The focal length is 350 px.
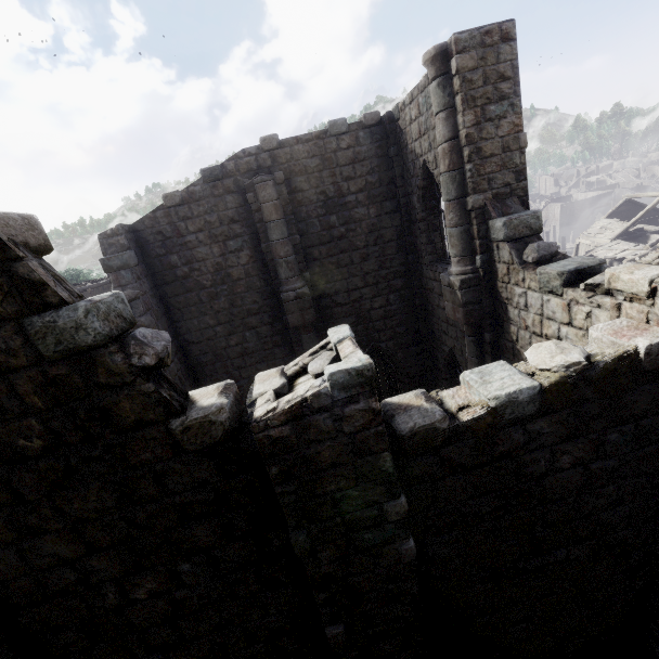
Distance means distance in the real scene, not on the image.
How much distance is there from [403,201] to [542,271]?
669 cm

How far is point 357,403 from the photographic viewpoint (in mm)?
3484

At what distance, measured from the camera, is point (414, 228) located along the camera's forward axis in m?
12.1

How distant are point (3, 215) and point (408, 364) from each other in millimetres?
13085

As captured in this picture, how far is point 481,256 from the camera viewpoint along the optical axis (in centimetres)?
809

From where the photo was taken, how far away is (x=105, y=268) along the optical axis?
10498mm

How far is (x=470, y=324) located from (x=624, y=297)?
4345 millimetres

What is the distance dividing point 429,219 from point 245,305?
7.07m

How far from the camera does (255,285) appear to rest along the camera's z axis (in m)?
12.7

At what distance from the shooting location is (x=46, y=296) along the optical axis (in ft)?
10.3

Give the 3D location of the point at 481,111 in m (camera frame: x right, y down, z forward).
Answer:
(3.14, -4.51, 7.22)

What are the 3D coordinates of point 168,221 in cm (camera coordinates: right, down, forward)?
(-540, -362, 1162)

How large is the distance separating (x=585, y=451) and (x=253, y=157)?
1157cm

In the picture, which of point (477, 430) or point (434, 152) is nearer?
point (477, 430)

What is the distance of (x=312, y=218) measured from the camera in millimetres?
12232

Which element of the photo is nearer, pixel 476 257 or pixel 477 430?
pixel 477 430

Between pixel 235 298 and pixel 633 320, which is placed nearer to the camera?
pixel 633 320

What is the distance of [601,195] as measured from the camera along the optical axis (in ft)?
204

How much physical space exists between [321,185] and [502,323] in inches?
293

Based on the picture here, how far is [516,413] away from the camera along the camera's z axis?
13.8ft

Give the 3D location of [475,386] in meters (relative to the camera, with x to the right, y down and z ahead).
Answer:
(1.86, 0.73, 4.43)

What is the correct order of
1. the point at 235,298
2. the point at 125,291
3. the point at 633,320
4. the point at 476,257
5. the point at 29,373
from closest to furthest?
the point at 29,373 → the point at 633,320 → the point at 476,257 → the point at 125,291 → the point at 235,298

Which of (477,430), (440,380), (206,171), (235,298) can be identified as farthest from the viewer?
(440,380)
